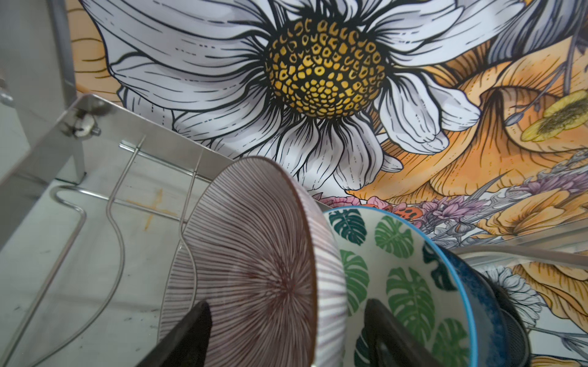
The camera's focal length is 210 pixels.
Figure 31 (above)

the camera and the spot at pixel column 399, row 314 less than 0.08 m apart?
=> no
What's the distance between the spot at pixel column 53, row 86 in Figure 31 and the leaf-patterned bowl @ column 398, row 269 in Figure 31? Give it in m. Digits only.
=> 0.211
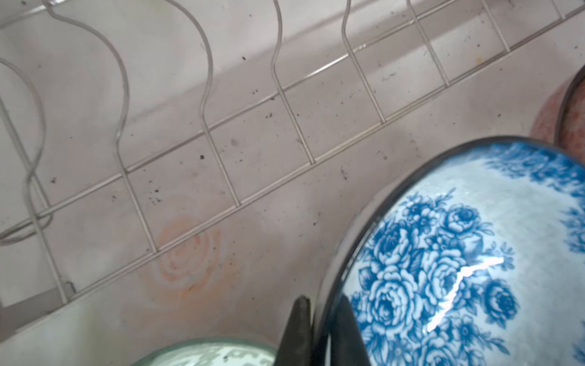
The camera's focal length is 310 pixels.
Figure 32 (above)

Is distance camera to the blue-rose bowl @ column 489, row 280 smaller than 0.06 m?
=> no
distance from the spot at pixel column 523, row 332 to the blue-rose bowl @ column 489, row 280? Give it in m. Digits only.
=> 0.021
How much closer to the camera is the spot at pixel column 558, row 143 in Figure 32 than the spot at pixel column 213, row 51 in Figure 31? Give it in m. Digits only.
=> 0.036
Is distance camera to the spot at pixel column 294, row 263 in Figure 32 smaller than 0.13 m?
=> no
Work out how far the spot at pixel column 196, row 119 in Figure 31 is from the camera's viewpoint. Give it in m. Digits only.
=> 0.213
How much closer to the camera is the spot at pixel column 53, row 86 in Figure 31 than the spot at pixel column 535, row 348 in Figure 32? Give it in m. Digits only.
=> 0.036
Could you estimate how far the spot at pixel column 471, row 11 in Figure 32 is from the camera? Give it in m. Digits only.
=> 0.184
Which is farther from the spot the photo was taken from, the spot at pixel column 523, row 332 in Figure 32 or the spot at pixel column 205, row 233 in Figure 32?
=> spot at pixel column 205, row 233 in Figure 32
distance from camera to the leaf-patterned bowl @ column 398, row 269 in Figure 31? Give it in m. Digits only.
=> 0.148
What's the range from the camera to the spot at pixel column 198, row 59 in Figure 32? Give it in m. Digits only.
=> 0.183
